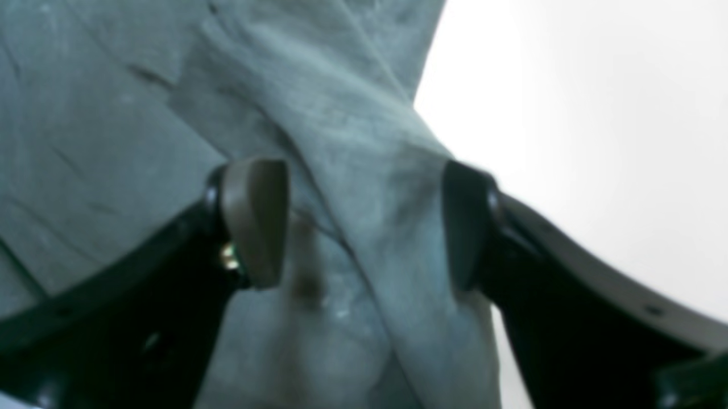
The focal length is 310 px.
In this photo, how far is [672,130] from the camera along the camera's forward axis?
0.150 meters

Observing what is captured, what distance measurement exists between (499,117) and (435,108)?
32mm

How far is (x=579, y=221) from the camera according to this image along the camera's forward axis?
0.506ft

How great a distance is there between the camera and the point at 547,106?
148mm

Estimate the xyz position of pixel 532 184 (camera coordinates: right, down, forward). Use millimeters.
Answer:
(82, -10, 152)

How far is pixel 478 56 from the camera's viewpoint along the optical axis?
0.148 m

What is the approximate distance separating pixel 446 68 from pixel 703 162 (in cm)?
13.6

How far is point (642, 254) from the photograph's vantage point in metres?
0.157

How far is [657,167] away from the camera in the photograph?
0.152 meters

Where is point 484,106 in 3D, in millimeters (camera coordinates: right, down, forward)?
(58, -47, 150)

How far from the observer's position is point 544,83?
148 millimetres

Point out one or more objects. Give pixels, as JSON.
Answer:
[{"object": "t-shirt", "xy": [115, 114]}]

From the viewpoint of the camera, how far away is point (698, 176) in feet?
0.499

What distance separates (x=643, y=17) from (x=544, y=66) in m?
0.053

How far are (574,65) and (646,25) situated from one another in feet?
0.130
